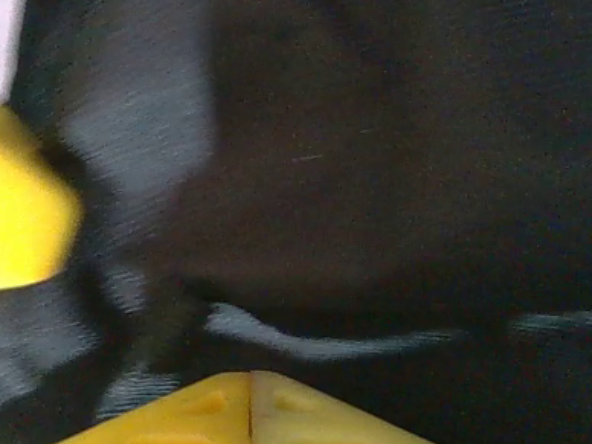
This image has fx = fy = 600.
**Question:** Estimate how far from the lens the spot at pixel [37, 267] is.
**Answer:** approx. 0.092 m

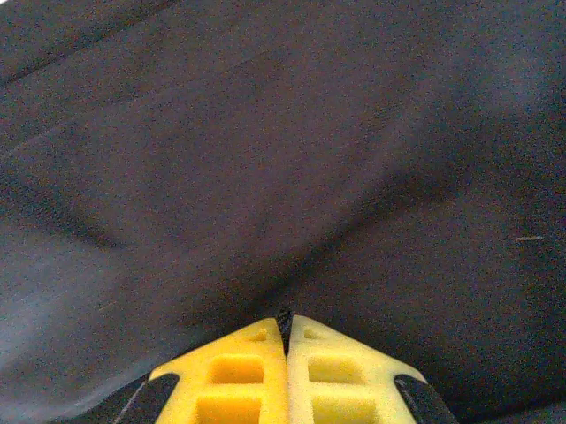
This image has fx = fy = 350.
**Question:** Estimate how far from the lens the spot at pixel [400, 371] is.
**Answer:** approx. 0.065 m

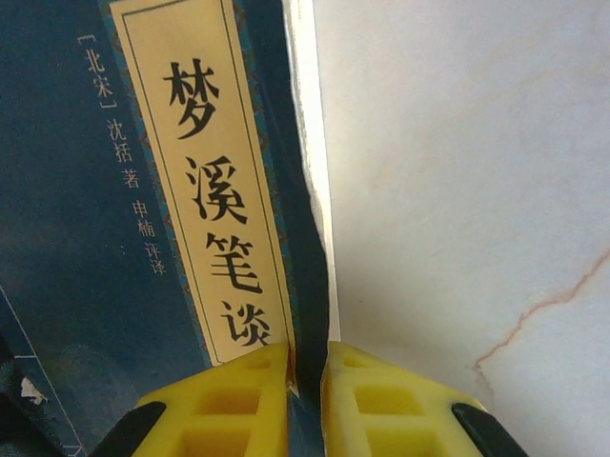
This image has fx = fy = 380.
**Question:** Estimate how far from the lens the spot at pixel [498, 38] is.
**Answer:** approx. 0.056 m

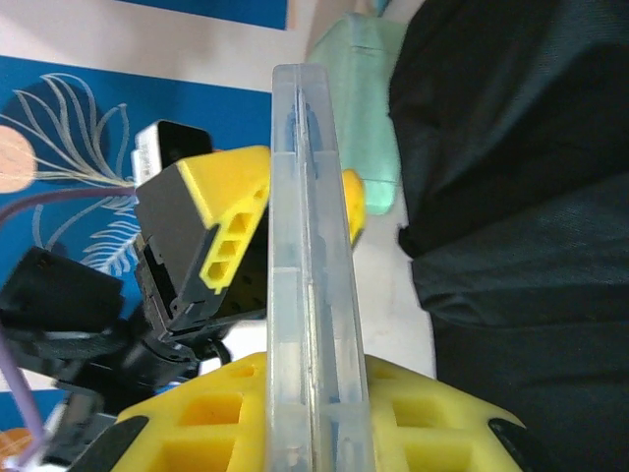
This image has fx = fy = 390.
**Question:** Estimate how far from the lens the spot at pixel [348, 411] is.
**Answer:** approx. 0.065 m

